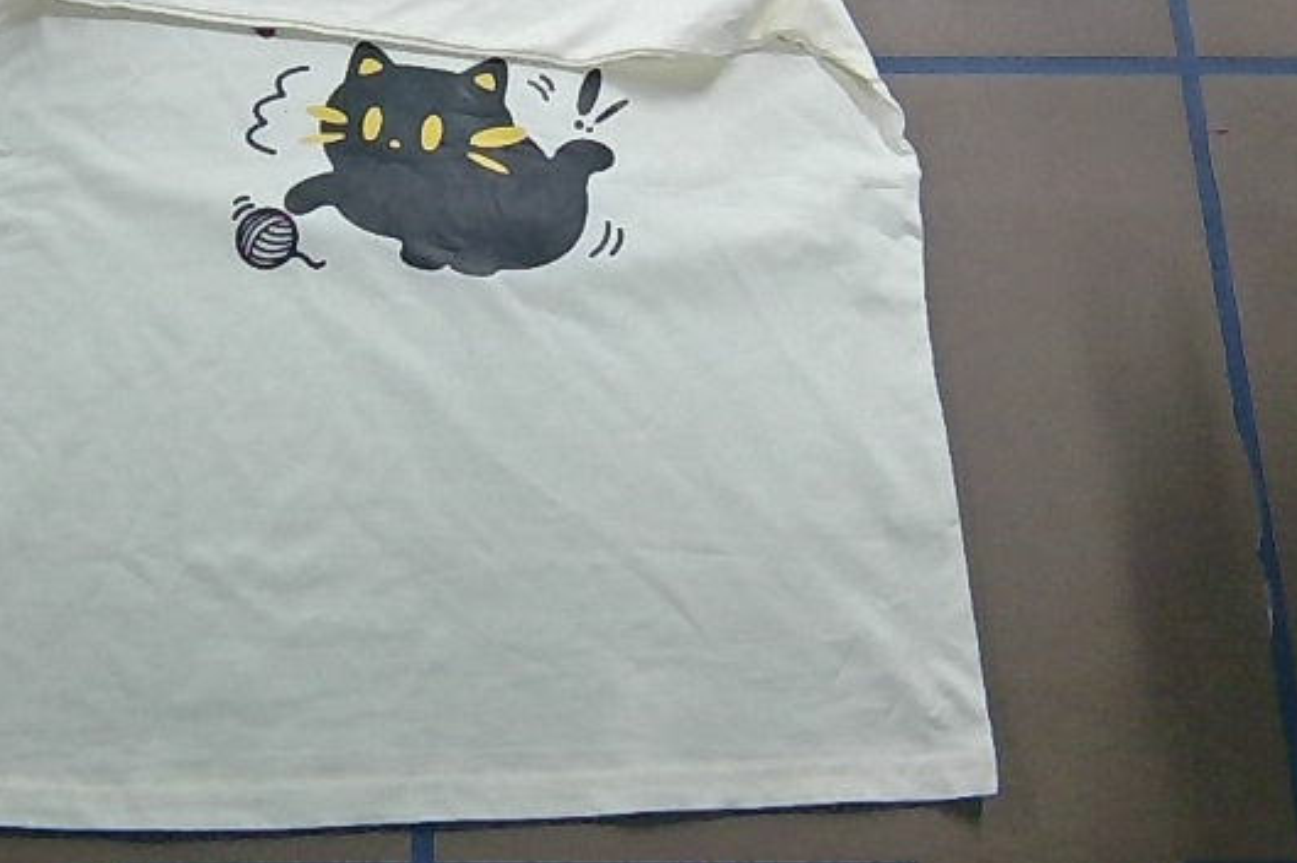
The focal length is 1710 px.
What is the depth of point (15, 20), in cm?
89.8
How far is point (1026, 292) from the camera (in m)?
0.857
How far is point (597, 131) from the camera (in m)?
0.884
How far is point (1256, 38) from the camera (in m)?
0.903
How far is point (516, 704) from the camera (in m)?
0.784
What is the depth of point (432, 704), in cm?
78.0
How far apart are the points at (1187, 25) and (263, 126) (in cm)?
49.1
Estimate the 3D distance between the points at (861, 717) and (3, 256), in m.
0.469
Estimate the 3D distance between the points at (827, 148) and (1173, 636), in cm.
28.6
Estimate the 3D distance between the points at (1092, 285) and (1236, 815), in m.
0.255
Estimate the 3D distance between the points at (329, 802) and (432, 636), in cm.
8.7
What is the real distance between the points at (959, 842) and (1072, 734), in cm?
7.5
